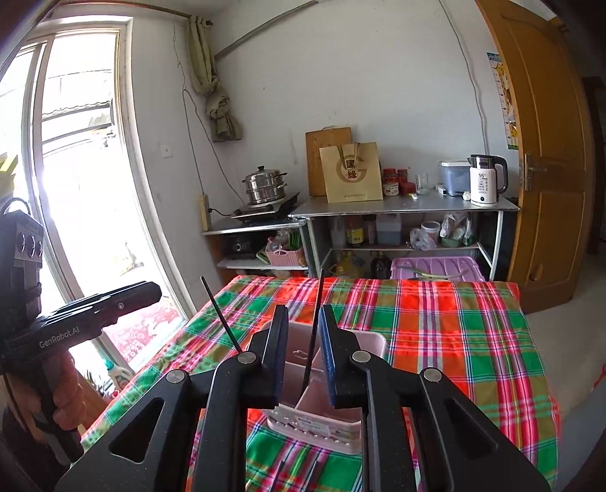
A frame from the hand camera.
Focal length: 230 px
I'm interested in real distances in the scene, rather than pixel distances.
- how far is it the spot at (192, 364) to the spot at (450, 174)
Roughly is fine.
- Measured point to point, the spot at (192, 364) and the spot at (450, 174) are 1.4 m apart.
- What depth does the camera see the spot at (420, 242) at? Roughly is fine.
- The spot at (420, 242) is at a depth of 1.3 m.
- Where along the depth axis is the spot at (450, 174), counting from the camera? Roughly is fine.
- By my estimate, the spot at (450, 174) is 1.0 m from the camera.
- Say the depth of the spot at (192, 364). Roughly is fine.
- The spot at (192, 364) has a depth from the camera of 0.4 m.
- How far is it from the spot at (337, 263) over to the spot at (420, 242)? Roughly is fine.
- Measured in 3D, the distance from the spot at (337, 263) to the spot at (420, 242) is 0.6 m.
